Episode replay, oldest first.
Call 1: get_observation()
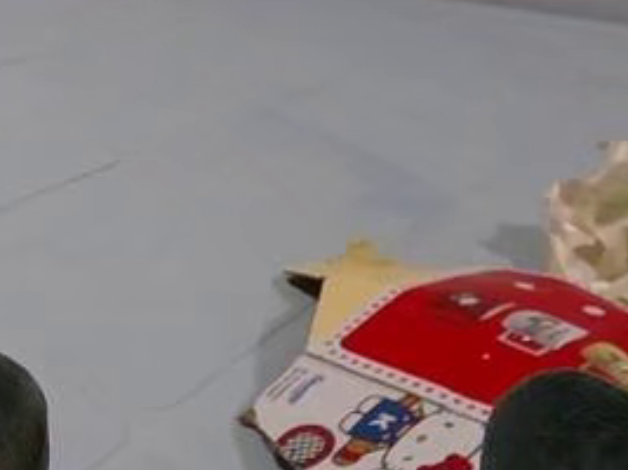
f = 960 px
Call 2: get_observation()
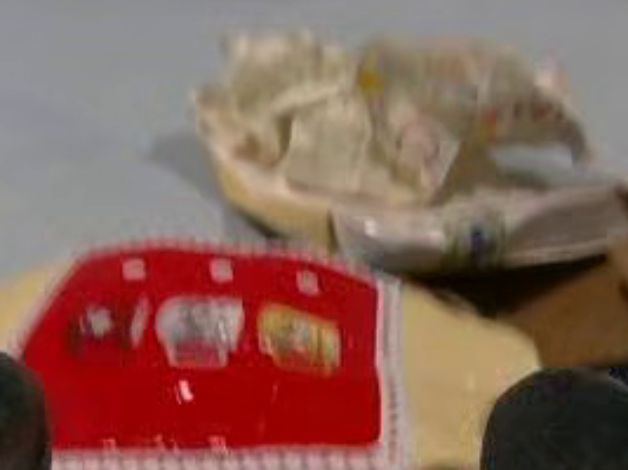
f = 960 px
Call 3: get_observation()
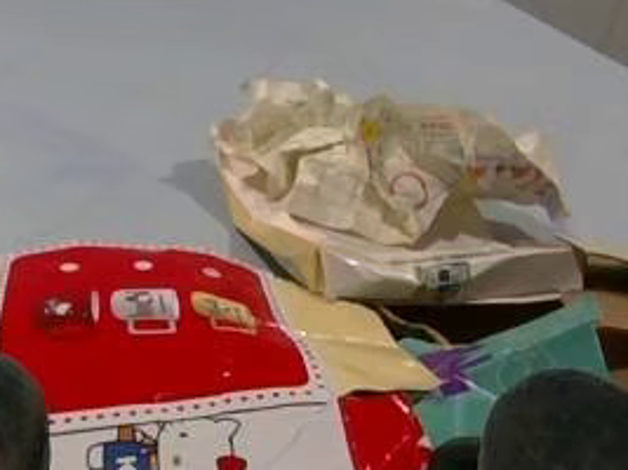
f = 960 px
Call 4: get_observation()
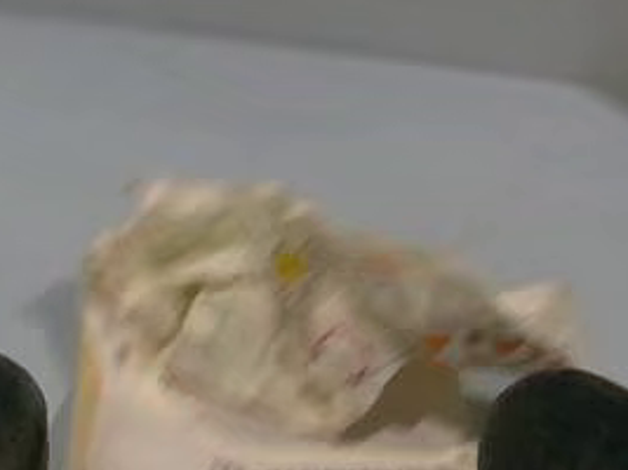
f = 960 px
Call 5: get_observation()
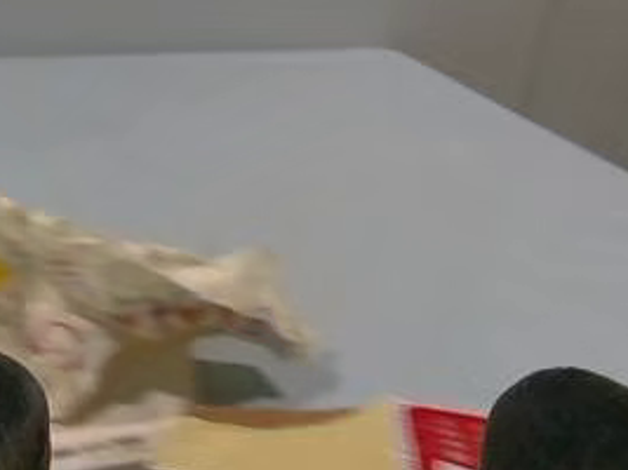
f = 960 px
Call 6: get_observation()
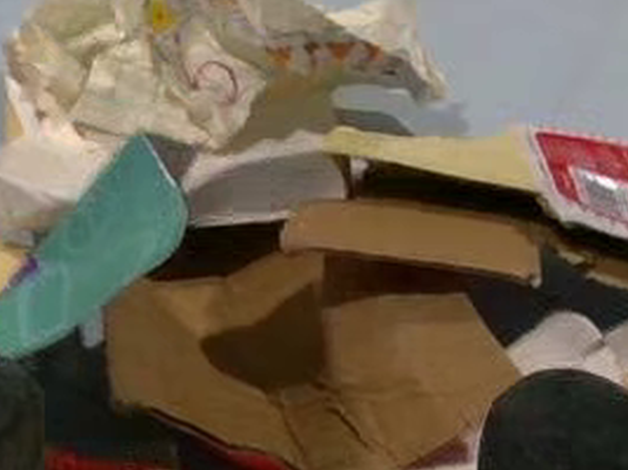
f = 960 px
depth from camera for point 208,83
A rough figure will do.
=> 0.32 m or so.
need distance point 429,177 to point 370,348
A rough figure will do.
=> I get 0.06 m.
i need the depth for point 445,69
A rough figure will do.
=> About 0.40 m from the camera.
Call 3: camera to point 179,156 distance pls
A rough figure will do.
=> 0.44 m from the camera.
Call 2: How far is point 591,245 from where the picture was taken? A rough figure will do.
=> Looks like 0.28 m.
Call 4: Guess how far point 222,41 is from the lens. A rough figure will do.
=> 0.82 m or so.
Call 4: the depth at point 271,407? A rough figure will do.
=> I'd estimate 0.26 m.
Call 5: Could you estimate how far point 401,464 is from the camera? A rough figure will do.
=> 0.22 m from the camera.
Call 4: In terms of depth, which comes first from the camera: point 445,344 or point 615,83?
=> That would be point 445,344.
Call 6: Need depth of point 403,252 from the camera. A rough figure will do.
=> Close to 0.22 m.
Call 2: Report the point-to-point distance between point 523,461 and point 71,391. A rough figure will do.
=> They're about 0.12 m apart.
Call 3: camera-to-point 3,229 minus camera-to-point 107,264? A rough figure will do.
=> That's about 0.07 m.
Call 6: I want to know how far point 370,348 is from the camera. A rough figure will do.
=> Maybe 0.22 m.
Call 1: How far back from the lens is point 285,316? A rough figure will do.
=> Depth: 0.31 m.
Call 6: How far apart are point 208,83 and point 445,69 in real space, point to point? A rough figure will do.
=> Looks like 0.12 m.
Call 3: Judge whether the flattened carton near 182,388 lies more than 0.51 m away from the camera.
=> No.
